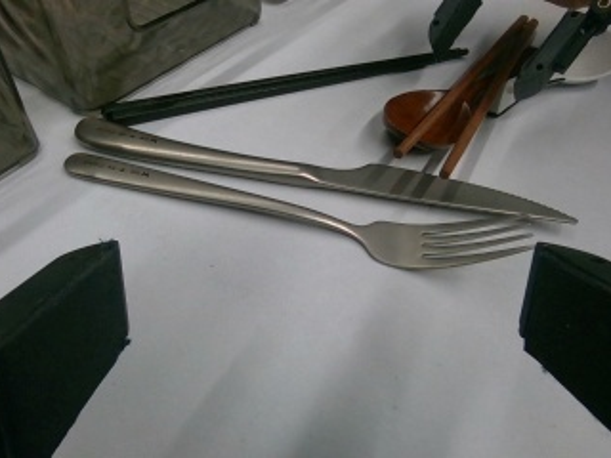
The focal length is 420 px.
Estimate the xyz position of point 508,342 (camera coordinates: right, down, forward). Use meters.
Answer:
(0.076, 0.043, 0.158)

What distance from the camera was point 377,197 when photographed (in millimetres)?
194

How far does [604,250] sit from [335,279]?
13.0 cm

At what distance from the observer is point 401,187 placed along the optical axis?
0.193 meters

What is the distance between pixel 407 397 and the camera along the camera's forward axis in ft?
0.457

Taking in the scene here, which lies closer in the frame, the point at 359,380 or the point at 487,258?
the point at 359,380

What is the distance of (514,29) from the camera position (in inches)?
11.24

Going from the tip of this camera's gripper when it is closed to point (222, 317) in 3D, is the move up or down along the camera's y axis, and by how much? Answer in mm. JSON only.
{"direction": "down", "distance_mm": 24}

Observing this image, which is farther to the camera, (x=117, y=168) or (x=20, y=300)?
(x=117, y=168)

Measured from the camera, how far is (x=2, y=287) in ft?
0.457

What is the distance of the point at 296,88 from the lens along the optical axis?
0.237 metres

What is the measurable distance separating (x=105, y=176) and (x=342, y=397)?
0.427 ft

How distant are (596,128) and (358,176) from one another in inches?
6.73

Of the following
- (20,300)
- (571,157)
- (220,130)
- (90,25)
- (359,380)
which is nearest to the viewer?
(20,300)

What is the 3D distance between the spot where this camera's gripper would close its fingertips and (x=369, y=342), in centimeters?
5.2

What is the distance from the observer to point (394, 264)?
17.0cm

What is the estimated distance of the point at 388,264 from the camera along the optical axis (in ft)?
0.560

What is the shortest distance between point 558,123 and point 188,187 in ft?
0.737

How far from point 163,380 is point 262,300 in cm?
4.3

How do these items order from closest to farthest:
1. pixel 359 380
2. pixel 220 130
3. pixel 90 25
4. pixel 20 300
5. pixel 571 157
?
pixel 20 300
pixel 359 380
pixel 90 25
pixel 220 130
pixel 571 157

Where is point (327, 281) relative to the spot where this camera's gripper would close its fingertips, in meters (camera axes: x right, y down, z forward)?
(0.004, 0.013, 0.049)

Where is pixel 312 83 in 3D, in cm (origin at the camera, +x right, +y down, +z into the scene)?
(0.4, -8.5, 24.0)

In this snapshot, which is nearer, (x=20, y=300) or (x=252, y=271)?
(x=20, y=300)

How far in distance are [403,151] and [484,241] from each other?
55 mm

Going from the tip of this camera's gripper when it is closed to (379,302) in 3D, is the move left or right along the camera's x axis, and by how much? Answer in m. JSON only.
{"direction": "right", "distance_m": 0.024}

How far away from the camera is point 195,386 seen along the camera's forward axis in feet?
0.428

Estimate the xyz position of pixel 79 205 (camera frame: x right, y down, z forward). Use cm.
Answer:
(-9.3, -1.0, 16.6)
